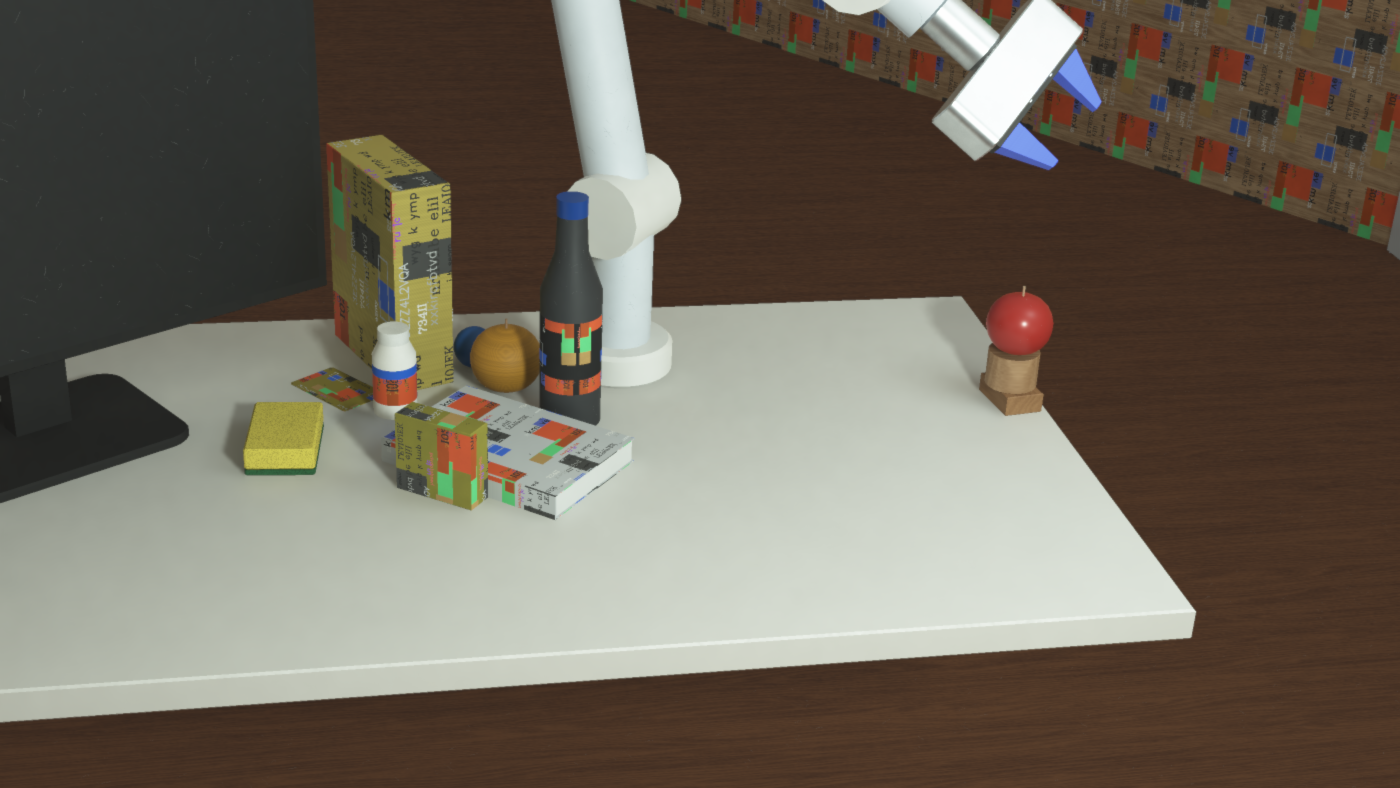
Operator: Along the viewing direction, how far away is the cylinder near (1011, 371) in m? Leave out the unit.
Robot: 1.92
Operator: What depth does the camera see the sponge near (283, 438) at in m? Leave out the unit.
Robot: 1.77
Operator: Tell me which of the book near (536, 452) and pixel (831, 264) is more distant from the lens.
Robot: pixel (831, 264)
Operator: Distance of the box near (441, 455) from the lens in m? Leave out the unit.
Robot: 1.71
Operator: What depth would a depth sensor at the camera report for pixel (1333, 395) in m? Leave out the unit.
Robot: 3.63
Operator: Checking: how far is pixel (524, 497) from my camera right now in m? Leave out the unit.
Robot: 1.72
